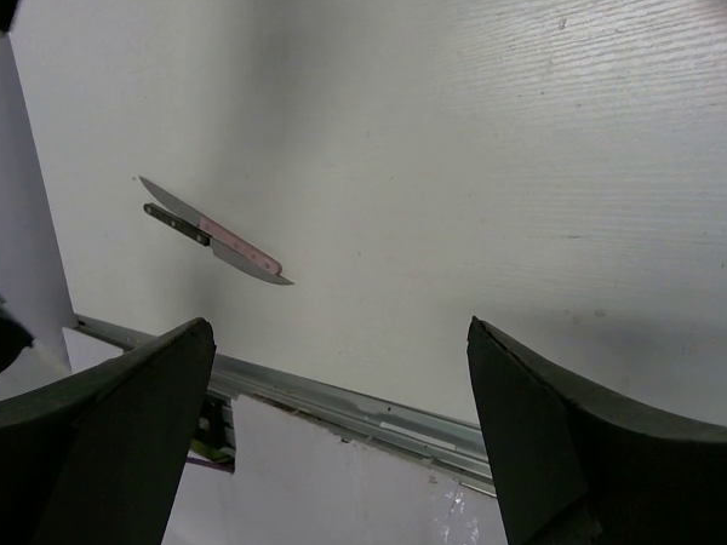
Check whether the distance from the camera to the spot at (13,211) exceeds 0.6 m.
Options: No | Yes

Yes

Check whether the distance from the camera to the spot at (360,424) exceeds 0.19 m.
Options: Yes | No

Yes

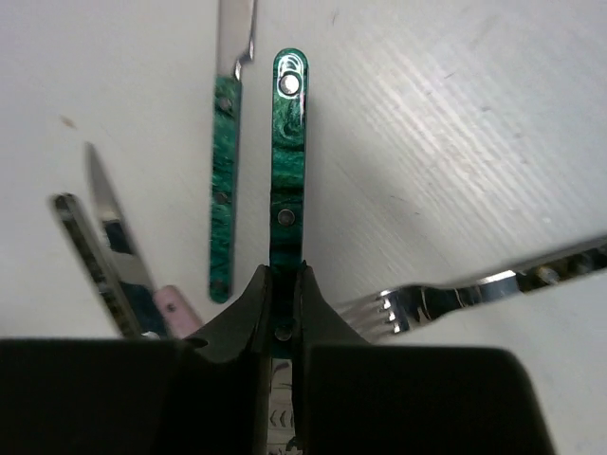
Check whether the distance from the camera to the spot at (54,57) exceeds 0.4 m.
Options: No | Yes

No

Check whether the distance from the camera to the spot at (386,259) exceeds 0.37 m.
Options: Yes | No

No

